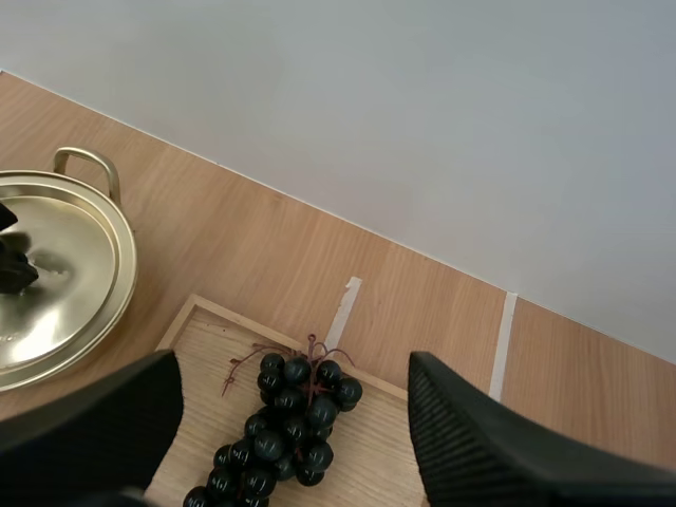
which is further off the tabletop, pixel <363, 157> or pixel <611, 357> pixel <363, 157>
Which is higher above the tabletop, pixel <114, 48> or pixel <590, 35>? pixel <590, 35>
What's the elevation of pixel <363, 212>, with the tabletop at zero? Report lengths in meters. 0.024
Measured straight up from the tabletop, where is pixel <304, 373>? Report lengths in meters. 0.053
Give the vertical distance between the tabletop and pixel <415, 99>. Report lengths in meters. 0.176
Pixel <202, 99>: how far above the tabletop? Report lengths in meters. 0.086
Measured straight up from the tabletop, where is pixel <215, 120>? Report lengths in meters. 0.066
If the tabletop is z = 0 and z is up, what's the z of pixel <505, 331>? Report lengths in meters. 0.000
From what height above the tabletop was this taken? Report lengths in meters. 0.371
